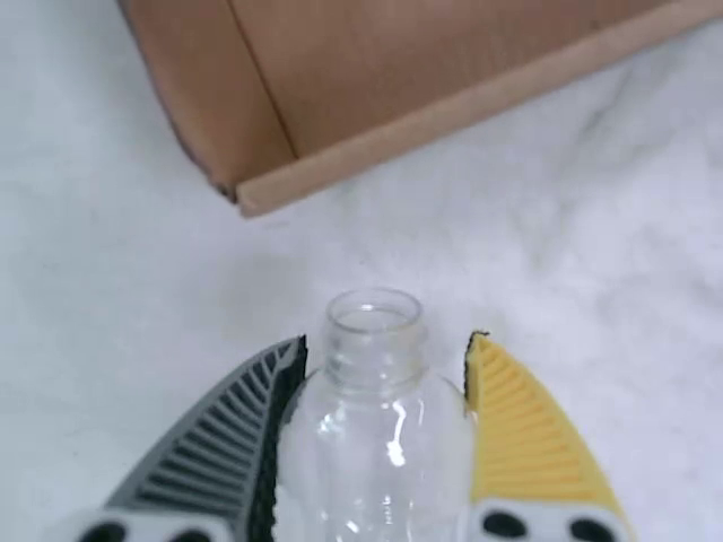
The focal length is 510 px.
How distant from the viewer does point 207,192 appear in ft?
0.442

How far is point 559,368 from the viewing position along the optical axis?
5.29 inches

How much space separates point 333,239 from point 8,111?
94 mm

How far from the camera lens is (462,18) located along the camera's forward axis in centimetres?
12.1

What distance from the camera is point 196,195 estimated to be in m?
0.135

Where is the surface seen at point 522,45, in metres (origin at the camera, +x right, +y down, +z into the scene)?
(0.037, -0.053, 0.120)

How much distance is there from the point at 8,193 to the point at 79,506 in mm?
94

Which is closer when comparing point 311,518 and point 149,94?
point 311,518

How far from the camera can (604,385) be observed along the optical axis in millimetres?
134

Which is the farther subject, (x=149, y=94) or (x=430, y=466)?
(x=149, y=94)

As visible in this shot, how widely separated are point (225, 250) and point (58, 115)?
5.6 centimetres

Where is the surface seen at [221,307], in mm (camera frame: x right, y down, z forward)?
(-39, 10, 140)

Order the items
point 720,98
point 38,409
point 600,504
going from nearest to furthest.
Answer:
1. point 600,504
2. point 720,98
3. point 38,409

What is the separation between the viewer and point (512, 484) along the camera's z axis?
8.5cm

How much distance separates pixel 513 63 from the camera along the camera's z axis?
0.120 metres

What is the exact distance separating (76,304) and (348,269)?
7.8cm

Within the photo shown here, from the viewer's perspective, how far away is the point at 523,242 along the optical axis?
0.130 meters

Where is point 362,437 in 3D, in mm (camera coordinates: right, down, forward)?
(0, 32, 100)

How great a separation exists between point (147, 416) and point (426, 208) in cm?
9.9

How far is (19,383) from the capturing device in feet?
0.492

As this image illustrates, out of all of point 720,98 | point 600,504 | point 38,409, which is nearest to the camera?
point 600,504

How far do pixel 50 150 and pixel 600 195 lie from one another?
143mm
